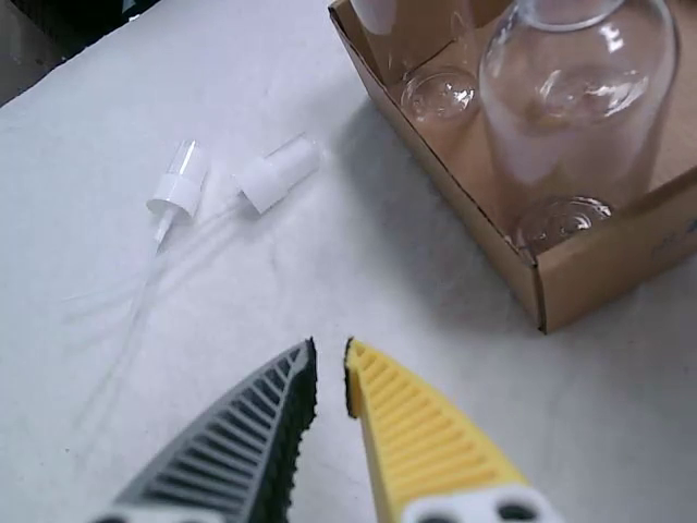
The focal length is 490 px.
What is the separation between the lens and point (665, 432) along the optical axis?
0.148 meters

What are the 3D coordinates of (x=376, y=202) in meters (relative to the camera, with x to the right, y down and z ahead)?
(0.013, -0.030, 0.230)

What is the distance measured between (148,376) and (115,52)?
30.1 cm

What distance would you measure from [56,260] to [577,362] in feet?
0.968

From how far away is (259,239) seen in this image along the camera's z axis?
248 mm

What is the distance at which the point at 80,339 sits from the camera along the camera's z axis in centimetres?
26.5

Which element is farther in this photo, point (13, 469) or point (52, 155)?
point (52, 155)

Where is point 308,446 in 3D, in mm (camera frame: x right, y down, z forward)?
(-15, 69, 189)

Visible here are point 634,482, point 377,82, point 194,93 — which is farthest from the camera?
point 194,93

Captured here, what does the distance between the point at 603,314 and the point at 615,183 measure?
0.174 ft

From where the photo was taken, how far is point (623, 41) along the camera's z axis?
0.339 ft

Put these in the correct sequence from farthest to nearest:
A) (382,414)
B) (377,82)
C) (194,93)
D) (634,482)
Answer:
(194,93) → (377,82) → (634,482) → (382,414)

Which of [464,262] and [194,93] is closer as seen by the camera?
[464,262]

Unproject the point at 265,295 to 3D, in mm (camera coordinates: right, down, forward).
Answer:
(-39, 14, 230)

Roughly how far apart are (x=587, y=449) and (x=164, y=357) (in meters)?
0.182

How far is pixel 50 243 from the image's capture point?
0.316 m

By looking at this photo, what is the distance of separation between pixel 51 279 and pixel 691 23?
0.365m

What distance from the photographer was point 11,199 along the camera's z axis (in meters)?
0.362

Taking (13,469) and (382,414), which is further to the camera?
(13,469)

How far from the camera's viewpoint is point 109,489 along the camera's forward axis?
0.215m

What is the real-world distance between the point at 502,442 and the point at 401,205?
0.355ft

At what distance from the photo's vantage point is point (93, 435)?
0.232 meters

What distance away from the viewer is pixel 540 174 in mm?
137
